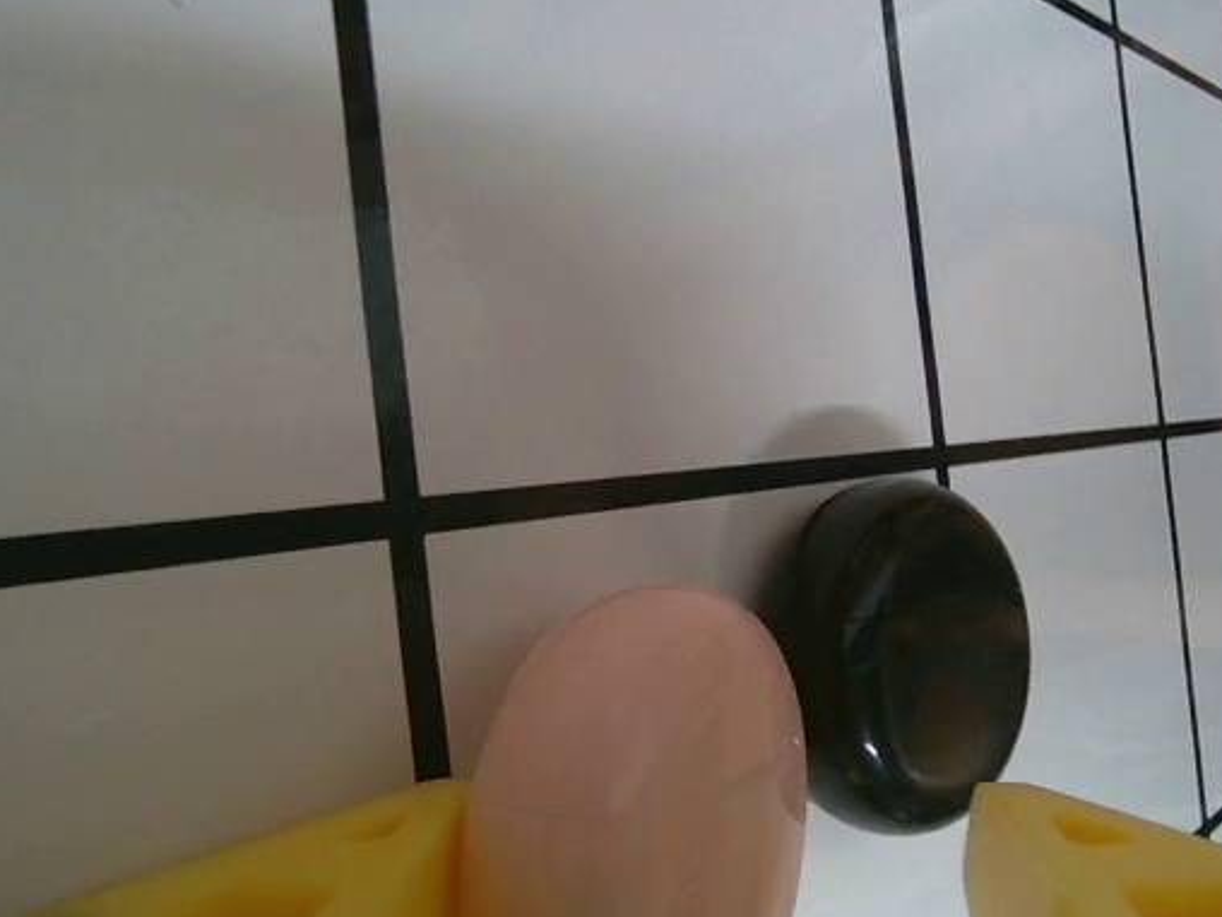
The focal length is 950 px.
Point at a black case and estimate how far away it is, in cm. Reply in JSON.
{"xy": [912, 658], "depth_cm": 12.5}
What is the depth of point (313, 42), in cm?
9.6
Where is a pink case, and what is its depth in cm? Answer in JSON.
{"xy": [636, 848], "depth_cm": 7.9}
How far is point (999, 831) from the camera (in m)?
0.082
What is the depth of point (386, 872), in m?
0.075
